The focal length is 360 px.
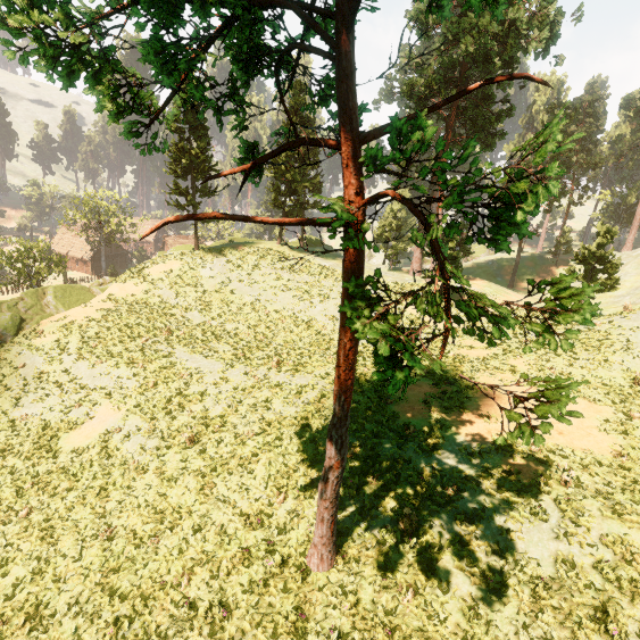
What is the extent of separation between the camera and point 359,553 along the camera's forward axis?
444 inches

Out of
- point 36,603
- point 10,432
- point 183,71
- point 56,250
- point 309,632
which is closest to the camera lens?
point 183,71

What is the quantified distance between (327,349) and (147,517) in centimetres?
1458

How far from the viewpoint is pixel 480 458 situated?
13700mm

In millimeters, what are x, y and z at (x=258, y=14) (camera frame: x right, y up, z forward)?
(-944, 4692, 5475)

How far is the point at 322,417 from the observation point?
54.8 feet

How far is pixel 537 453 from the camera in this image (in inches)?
546

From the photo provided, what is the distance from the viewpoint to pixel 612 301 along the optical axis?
39.6m

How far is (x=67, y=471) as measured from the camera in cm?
1676

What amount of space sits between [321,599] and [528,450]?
364 inches

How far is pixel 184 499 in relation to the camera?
46.1 feet

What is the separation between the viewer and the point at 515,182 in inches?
159

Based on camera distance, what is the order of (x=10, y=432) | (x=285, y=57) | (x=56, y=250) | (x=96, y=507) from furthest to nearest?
(x=56, y=250) → (x=10, y=432) → (x=96, y=507) → (x=285, y=57)

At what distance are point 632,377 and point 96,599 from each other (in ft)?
79.3

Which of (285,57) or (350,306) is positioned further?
(285,57)

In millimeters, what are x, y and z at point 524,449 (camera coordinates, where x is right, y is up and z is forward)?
(7794, -4934, 13866)

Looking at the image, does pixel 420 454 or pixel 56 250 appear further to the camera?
pixel 56 250

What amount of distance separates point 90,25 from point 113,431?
59.0 ft

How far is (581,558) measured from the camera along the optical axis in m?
9.76

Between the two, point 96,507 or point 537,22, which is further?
point 537,22

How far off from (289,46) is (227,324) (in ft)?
82.3

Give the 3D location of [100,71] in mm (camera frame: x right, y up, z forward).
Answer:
(-3029, 3436, 4981)

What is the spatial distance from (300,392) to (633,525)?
12.8 metres
